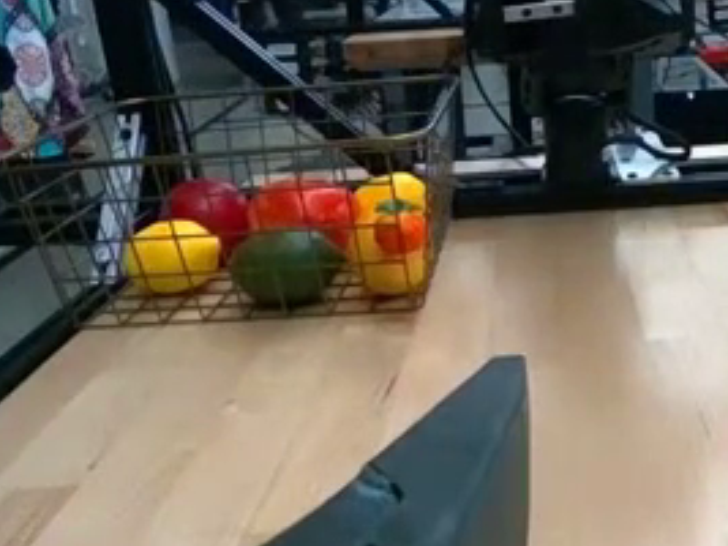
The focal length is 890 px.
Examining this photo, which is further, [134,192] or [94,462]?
[134,192]

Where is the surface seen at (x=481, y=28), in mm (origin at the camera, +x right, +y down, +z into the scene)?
(78, -160, 573)

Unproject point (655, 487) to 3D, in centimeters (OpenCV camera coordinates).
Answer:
(12.5, 9.2, 36.5)

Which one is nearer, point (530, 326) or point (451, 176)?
point (530, 326)

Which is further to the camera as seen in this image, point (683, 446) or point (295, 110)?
point (295, 110)

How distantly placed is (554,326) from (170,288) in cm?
28.4

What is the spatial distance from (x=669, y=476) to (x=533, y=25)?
318 mm

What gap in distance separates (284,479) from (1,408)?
0.616ft

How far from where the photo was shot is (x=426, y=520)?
2.65 inches

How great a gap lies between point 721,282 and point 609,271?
0.250 feet

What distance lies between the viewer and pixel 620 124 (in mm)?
746

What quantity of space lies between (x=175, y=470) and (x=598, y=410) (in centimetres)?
20.1

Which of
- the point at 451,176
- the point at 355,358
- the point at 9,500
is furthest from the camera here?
the point at 451,176

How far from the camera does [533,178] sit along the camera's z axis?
0.752m

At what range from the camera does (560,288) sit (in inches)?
22.41

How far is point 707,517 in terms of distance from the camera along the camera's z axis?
0.343 meters

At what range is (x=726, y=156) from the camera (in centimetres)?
74.5

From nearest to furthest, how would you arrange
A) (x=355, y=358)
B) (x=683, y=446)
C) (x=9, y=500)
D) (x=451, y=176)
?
(x=683, y=446) < (x=9, y=500) < (x=355, y=358) < (x=451, y=176)

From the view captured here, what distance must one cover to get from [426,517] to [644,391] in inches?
15.63

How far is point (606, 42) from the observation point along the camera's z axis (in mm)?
550

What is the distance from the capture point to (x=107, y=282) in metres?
0.695

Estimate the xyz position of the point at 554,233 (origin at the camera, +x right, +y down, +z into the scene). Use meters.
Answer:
(0.147, -0.030, 0.663)

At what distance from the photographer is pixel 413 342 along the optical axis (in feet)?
1.713
